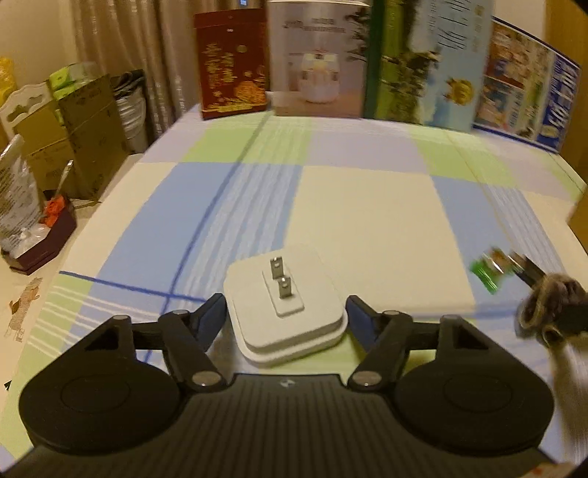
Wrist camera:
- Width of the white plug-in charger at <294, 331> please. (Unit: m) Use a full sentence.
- To grasp the white plug-in charger at <294, 331>, the gripper must open about 0.057 m.
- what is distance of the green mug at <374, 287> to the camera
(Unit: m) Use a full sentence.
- This photo doesn't show any green mug.
